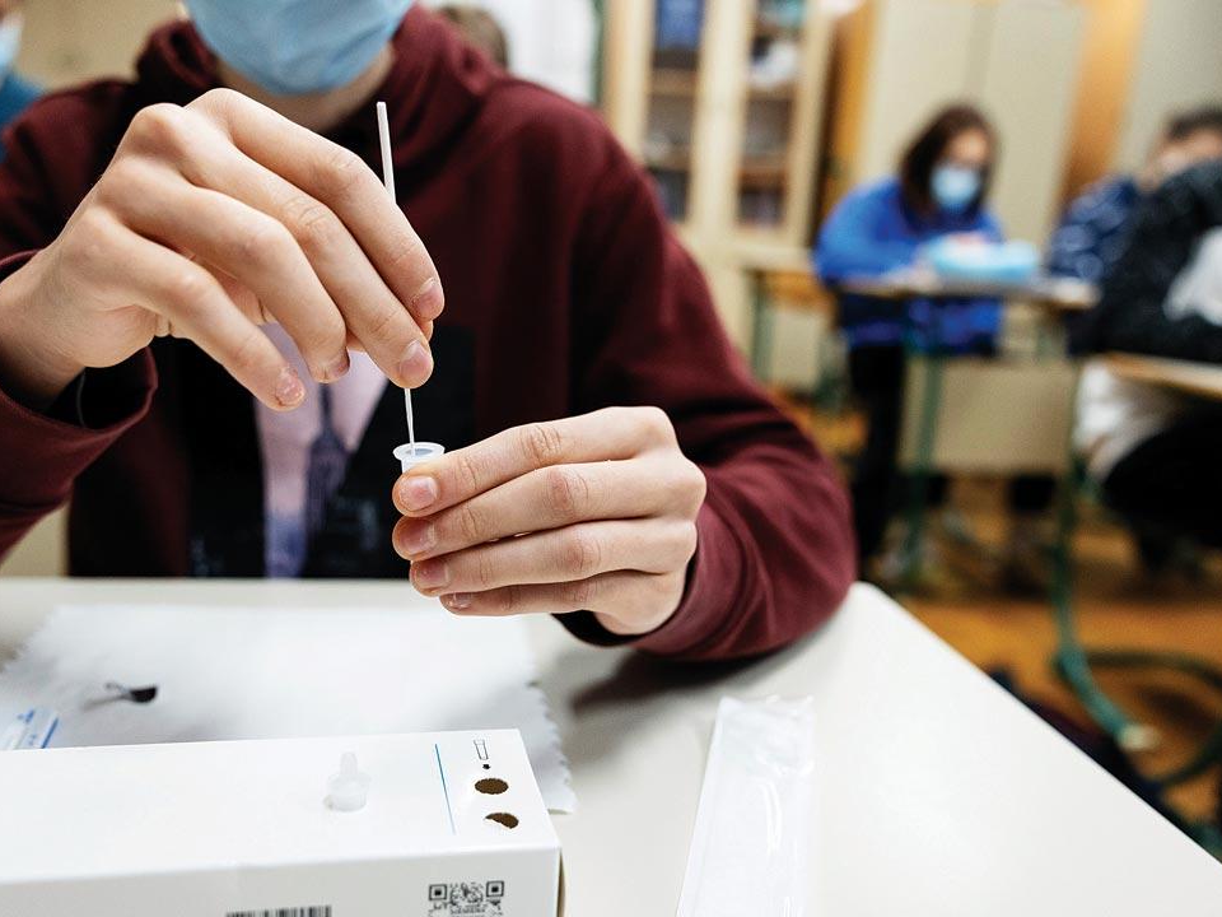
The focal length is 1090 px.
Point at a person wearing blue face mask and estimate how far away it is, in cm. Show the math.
Pixel: (889, 324)
Endpoints: (866, 562), (931, 117)
Size in the image = √((931 − 866)² + (562 − 117)²) = 450 px
Physical size ≈ 93.3 cm
Distance = focal length × physical size / size in the image = 1090 × 93.3 / 450 = 226.0 cm
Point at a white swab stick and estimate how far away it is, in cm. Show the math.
Pixel: (395, 199)
Endpoints: (382, 102), (411, 445)
Size in the image = √((411 − 382)² + (445 − 102)²) = 344 px
Physical size ≈ 12.0 cm
Distance = focal length × physical size / size in the image = 1090 × 12.0 / 344 = 38.0 cm
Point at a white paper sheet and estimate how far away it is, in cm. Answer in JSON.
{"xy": [271, 679], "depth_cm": 46.0}
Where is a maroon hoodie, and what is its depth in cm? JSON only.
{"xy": [189, 431], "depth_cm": 61.9}
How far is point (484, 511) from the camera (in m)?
0.37
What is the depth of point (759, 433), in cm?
58.4
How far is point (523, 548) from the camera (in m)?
0.38
